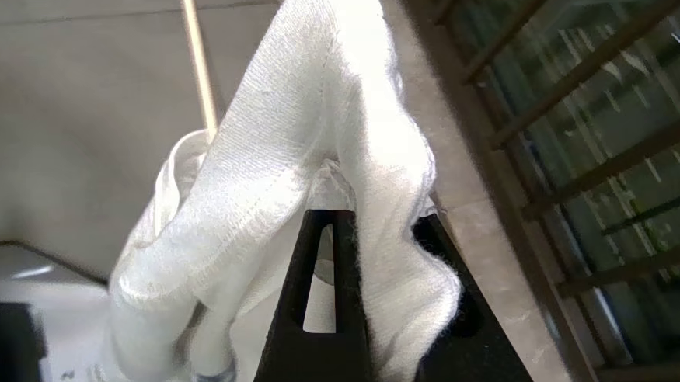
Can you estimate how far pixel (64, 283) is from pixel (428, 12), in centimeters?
74.7
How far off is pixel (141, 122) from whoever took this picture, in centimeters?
105.9
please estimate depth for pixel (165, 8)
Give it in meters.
1.195
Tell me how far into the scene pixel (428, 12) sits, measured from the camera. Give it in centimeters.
93.0
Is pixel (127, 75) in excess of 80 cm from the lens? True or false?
True.
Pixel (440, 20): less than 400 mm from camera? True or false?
False.
